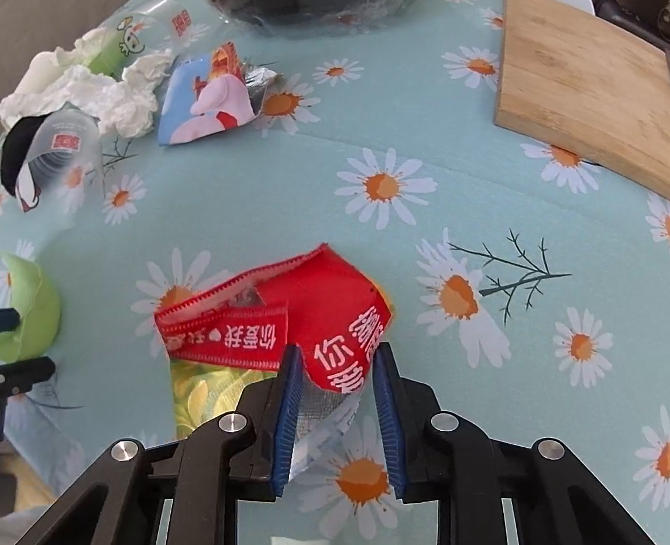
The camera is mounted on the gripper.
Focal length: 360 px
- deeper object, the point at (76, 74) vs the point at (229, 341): the point at (76, 74)
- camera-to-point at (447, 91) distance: 226 mm
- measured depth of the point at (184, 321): 155 mm
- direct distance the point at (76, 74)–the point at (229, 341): 313 mm
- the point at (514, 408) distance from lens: 147 mm
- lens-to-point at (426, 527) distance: 131 mm
